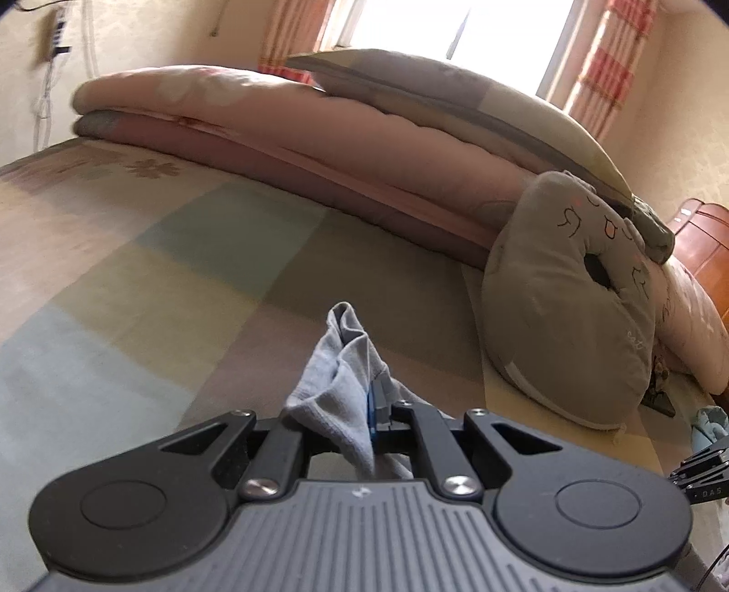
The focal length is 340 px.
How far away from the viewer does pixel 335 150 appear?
1.553 feet

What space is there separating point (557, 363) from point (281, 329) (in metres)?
0.288

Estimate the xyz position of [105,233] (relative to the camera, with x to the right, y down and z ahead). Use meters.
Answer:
(-0.287, -0.083, 0.297)

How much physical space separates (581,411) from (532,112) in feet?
1.586

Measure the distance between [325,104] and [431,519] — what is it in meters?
0.547

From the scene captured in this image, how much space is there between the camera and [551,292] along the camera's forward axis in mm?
334

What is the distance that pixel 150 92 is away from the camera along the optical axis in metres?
0.433

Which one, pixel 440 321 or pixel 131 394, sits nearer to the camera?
pixel 131 394

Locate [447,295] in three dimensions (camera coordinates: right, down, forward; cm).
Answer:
(11.4, -1.6, 44.0)

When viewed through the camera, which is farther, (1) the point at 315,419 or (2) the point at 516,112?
(2) the point at 516,112

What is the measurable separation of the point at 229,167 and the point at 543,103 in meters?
0.573

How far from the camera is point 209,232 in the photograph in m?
0.367

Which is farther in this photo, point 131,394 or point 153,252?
point 153,252

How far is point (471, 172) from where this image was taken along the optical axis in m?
0.460

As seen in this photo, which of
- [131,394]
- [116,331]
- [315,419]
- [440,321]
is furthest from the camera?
[440,321]

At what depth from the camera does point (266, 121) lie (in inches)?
18.09

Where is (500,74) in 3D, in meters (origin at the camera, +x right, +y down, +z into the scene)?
(0.893, -1.491, 1.666)

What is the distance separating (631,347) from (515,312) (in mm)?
194

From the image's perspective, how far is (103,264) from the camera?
264 millimetres

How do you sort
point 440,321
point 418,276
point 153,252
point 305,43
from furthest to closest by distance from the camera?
point 305,43 → point 418,276 → point 440,321 → point 153,252

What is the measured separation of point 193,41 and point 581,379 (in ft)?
6.881

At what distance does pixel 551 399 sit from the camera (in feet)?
1.064

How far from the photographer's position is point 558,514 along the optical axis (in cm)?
4.5
